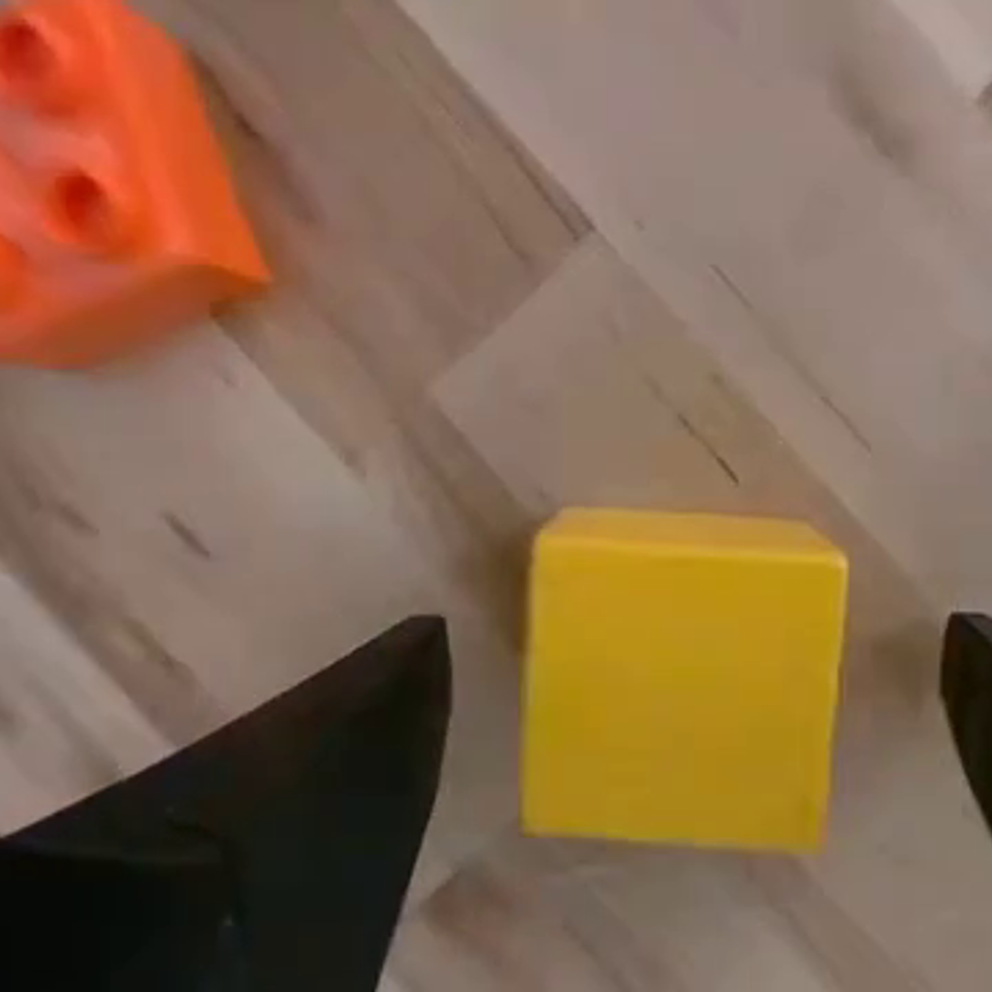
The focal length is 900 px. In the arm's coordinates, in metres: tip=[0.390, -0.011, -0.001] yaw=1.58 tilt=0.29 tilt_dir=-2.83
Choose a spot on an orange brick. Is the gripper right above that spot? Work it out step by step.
Orange brick: at (42, 177)
Going straight down, the gripper lands at: (709, 647)
Gap right in the picture ≈ -0.070 m
Gap up in the picture ≈ 0.053 m
Picture right, in the arm's axes = (cos(yaw), sin(yaw)) = (cos(1.58), sin(1.58)) = (-0.009, 1.000)
Picture up, in the arm's axes = (-sin(yaw), cos(yaw)) = (-1.000, -0.009)
Move = gap right * picture right + gap up * picture up = -0.070 * (-0.009, 1.000) + 0.053 * (-1.000, -0.009) = (-0.052, -0.070) m
New position = tip + move = (0.390, -0.011) + (-0.052, -0.070) = (0.338, -0.081) m
Distance to move = sqrt((-0.052)^2 + (-0.070)^2) = 0.087 m
Lined up (within 0.02 m)? 0.087 >= 0.02, so no
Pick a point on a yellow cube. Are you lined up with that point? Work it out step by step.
Yellow cube: at (687, 676)
Going straight down, the gripper lands at: (709, 647)
Gap right in the picture ≈ -0.002 m
Gap up in the picture ≈ 0.004 m
Picture right, in the arm's axes = (cos(yaw), sin(yaw)) = (cos(1.58), sin(1.58)) = (-0.009, 1.000)
Picture up, in the arm's axes = (-sin(yaw), cos(yaw)) = (-1.000, -0.009)
Move = gap right * picture right + gap up * picture up = -0.002 * (-0.009, 1.000) + 0.004 * (-1.000, -0.009) = (-0.004, -0.002) m
New position = tip + move = (0.390, -0.011) + (-0.004, -0.002) = (0.386, -0.013) m
Distance to move = sqrt((-0.004)^2 + (-0.002)^2) = 0.004 m
Lined up (within 0.02 m)? 0.004 < 0.02, so yes
